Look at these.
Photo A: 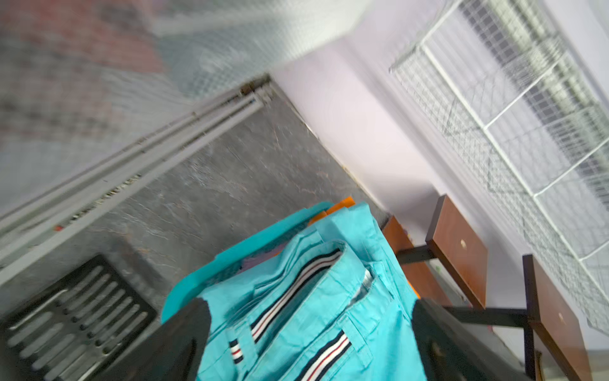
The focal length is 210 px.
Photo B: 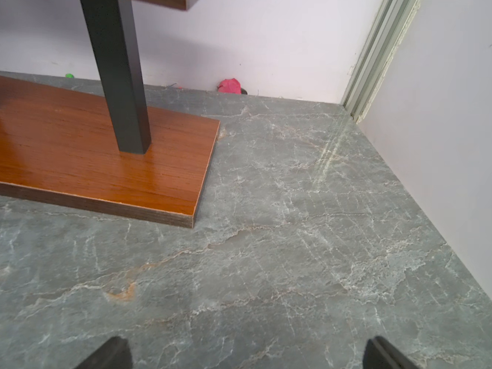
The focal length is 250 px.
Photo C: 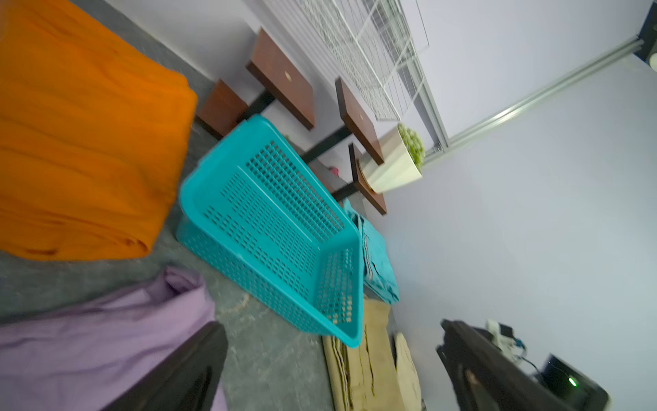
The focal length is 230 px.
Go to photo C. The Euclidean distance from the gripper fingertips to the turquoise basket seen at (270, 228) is 41 cm.
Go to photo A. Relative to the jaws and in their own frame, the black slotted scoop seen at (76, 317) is 25 cm left, 14 cm down and 9 cm forward.
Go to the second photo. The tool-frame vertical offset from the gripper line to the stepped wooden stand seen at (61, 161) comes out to 3 cm up.
